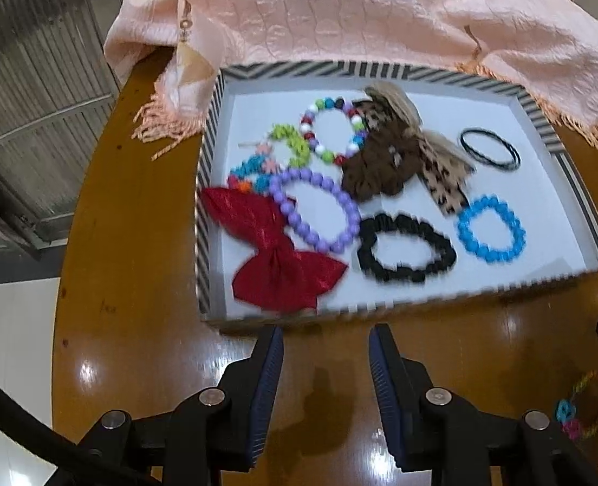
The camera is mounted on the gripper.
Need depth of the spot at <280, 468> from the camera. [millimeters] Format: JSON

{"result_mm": 169}

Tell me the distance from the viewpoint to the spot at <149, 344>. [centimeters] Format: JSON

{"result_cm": 20.5}

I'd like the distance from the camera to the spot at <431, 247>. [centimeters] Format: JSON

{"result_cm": 23.2}

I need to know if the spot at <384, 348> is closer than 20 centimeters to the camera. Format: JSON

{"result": true}

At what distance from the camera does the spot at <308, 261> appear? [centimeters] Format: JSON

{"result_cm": 21.0}

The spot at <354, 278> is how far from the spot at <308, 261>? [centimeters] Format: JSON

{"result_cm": 3.6}

